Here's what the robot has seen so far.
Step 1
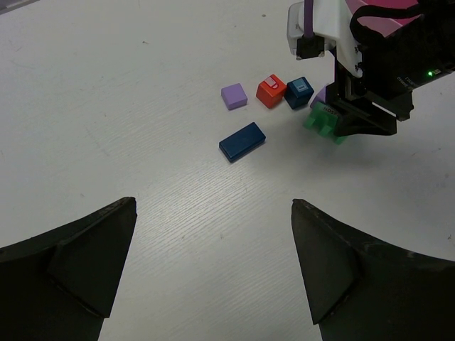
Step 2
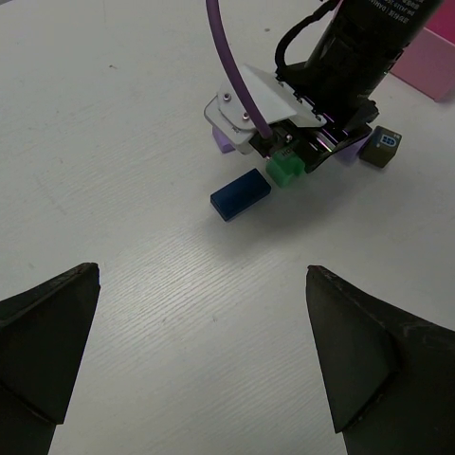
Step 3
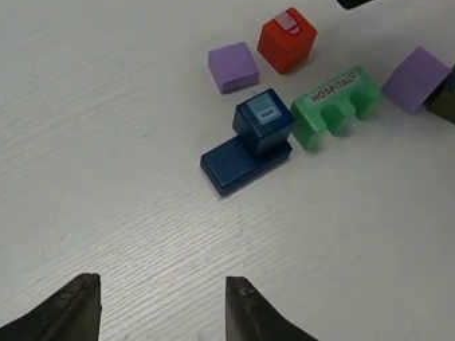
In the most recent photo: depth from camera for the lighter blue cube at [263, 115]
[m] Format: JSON {"value_m": 0.346}
